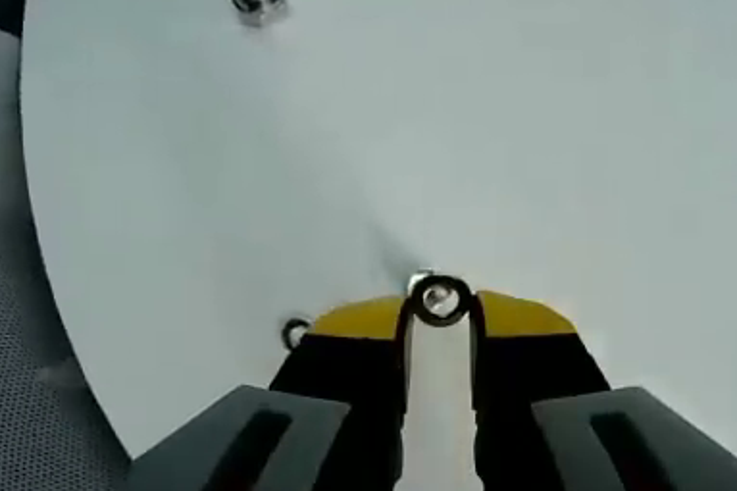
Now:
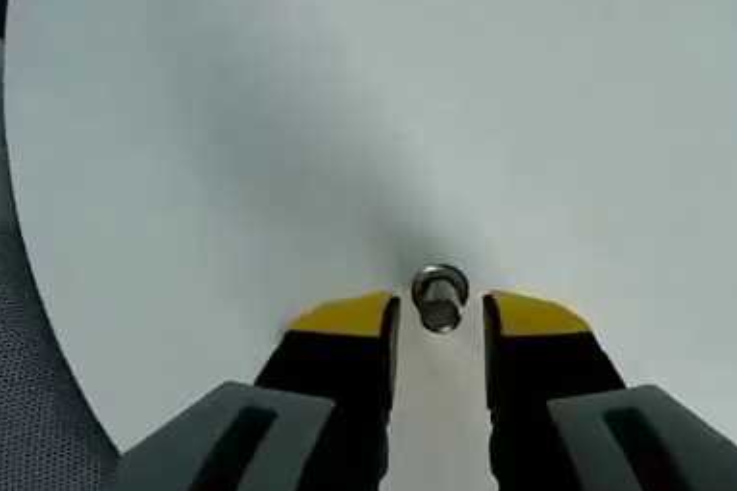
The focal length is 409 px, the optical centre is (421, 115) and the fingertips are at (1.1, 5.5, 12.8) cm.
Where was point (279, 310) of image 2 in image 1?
[278, 312]
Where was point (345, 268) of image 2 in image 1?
[341, 273]
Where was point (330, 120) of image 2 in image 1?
[337, 159]
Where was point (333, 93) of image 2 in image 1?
[340, 139]
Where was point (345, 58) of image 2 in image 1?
[350, 113]
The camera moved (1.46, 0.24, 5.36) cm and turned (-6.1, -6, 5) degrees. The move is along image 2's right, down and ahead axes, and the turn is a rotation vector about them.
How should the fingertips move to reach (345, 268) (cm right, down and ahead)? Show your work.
Match in image 1: (341, 273)
Lens distortion: small
Without the rotation = (341, 273) rotated by (6.1, 6, -5) degrees = (398, 227)
Parallax in x = 398 - 345 = 53 px
Pixels from centre = 398 - 421 = -23 px
Depth = (focal length * move right - pixels from centre * move ahead) / parallax = (409 * 1.46 - (-23) * 5.36) / 53 = (597.14 - (-123.28)) / 53 = 720.42 / 53 = 13.6 cm
Right of the camera: about -2.7 cm
Down from the camera: about 5.4 cm
From the fingertips = (right, down, depth) - fingertips = (-2.7, 5.4, 13.6) - (1.1, 5.5, 12.8) = (-3.8, -0.1, 0.8) cm
Would the fingertips close on that exact spot? maybe
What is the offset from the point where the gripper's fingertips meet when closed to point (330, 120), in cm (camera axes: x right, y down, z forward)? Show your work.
Match in image 1: (337, 159)
Lens distortion: small
Without the rotation = (337, 159) rotated by (6.1, 6, -5) degrees = (383, 120)
Parallax in x = 383 - 330 = 53 px
Pixels from centre = 383 - 421 = -38 px
Depth = (focal length * move right - pixels from centre * move ahead) / parallax = (409 * 1.46 - (-38) * 5.36) / 53 = (597.14 - (-203.68)) / 53 = 800.82 / 53 = 15.1 cm
Right of the camera = (x - centre x) * depth / focal length = (330 - 421) * 15.1 / 409 = -3.4 cm
Down from the camera = (y - centre y) * depth / focal length = (120 - 115) * 15.1 / 409 = 0.2 cm
From the fingertips = (right, down, depth) - fingertips = (-3.4, 0.2, 15.1) - (1.1, 5.5, 12.8) = (-4.5, -5.3, 2.3) cm
Would the fingertips close on that exact spot? no
